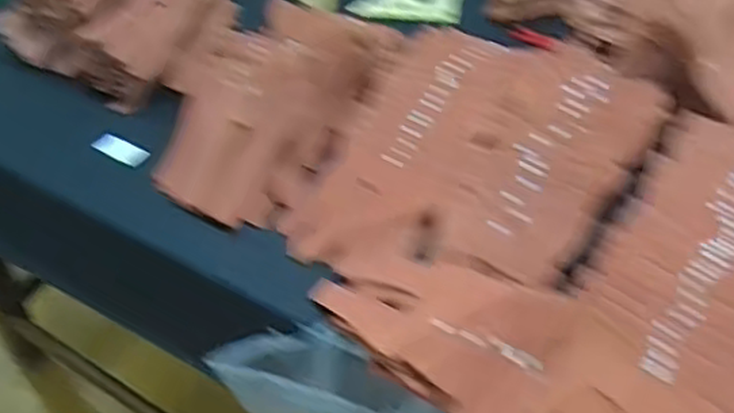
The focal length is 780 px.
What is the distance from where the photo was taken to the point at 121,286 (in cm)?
119.1

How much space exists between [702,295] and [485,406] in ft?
0.75

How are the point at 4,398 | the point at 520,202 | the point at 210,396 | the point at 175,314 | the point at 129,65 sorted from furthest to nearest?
the point at 4,398
the point at 210,396
the point at 175,314
the point at 129,65
the point at 520,202

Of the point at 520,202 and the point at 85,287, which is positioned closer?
the point at 520,202

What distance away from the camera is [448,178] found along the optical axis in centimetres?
88.9

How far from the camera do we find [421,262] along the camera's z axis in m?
0.85

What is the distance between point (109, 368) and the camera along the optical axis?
1.49 metres

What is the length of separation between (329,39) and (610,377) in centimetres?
53.1

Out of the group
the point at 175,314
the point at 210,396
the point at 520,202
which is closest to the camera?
the point at 520,202

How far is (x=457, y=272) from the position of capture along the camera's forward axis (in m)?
0.79

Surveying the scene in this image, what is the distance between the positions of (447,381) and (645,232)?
0.26 meters

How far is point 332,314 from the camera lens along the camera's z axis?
0.80 m

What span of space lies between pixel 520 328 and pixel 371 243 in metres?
0.20

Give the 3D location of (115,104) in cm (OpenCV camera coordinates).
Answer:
(-34.6, -14.0, 104.8)

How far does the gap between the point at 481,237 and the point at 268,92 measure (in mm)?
320

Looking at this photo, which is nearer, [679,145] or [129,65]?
[679,145]

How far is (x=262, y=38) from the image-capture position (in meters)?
1.00

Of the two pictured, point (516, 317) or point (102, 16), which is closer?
point (516, 317)

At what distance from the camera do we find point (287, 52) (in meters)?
0.98

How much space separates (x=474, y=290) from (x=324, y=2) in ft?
2.07

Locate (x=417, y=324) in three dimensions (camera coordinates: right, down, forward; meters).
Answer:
(0.048, 0.112, 0.755)

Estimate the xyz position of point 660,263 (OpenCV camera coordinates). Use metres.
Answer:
(0.280, 0.054, 0.776)

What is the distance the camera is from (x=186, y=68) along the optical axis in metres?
1.02
